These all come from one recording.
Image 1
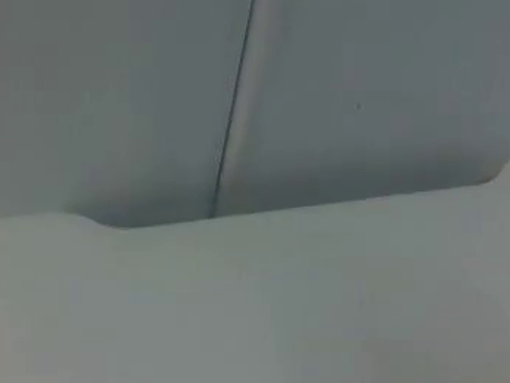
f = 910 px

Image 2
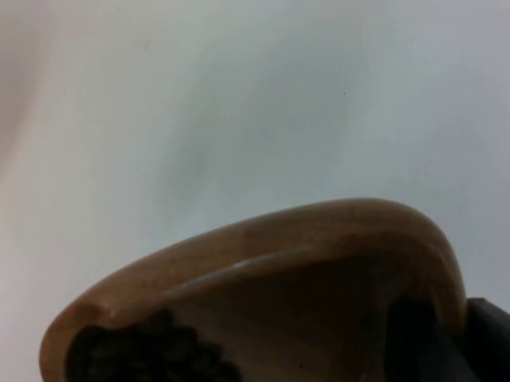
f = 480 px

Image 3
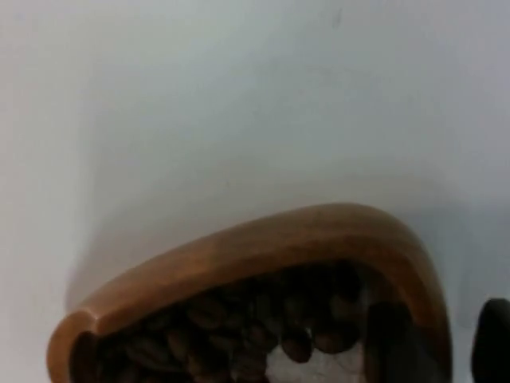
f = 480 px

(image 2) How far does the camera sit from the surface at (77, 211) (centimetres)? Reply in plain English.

Relative to the camera, the surface at (77, 211) sits at a depth of 29.9 cm.

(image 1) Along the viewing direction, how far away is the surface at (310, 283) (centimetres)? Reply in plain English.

The camera depth at the surface at (310, 283) is 71.3 cm.

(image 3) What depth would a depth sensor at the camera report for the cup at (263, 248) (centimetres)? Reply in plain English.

The cup at (263, 248) lies at roughly 11.0 cm from the camera.

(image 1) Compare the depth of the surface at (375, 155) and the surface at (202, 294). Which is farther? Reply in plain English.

Given the surface at (375, 155) and the surface at (202, 294), the farther one from the lens is the surface at (375, 155).

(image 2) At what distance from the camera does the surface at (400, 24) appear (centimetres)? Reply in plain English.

Relative to the camera, the surface at (400, 24) sits at a depth of 30.7 cm.

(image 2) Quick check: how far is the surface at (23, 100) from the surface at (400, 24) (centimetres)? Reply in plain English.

The vector from the surface at (23, 100) to the surface at (400, 24) has a length of 24.0 cm.

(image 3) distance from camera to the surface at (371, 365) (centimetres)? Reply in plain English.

The surface at (371, 365) lies at roughly 11.1 cm from the camera.

